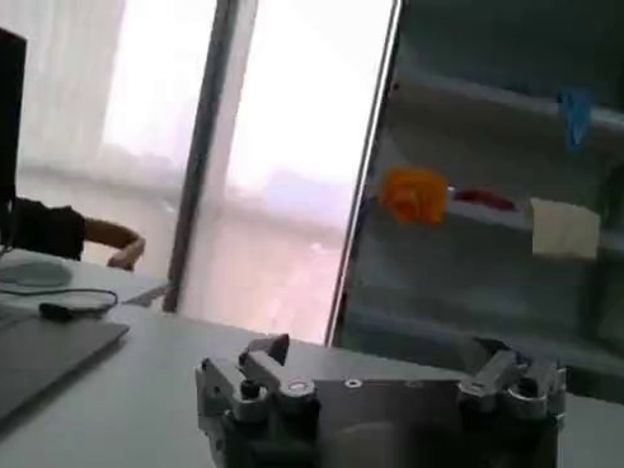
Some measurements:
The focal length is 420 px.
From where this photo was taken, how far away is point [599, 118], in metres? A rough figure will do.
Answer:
1.19
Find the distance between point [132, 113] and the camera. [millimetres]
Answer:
1872
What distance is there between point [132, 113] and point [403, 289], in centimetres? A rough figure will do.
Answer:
136
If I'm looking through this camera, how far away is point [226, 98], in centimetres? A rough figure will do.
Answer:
181
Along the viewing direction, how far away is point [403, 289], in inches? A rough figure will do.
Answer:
60
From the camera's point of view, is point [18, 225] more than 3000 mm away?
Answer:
No
